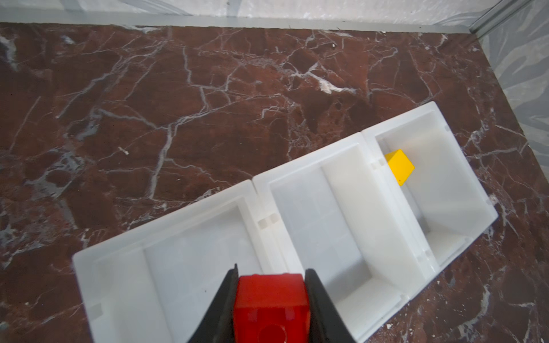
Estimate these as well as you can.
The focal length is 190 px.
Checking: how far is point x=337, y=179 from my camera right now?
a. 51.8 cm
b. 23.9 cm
b
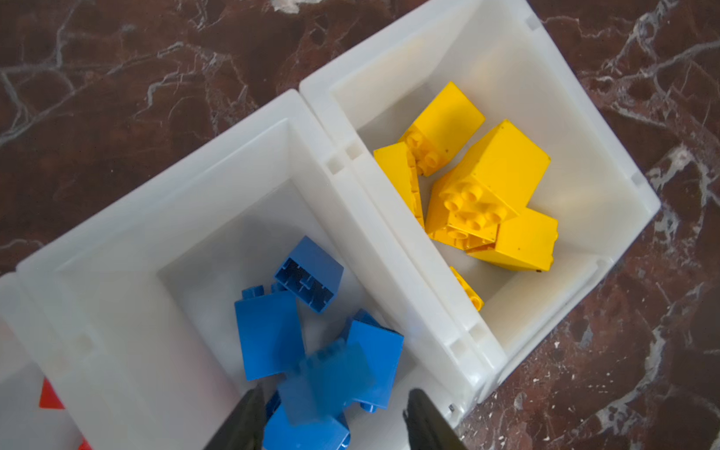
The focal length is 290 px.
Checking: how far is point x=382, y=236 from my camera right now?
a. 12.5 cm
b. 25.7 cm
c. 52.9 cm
a
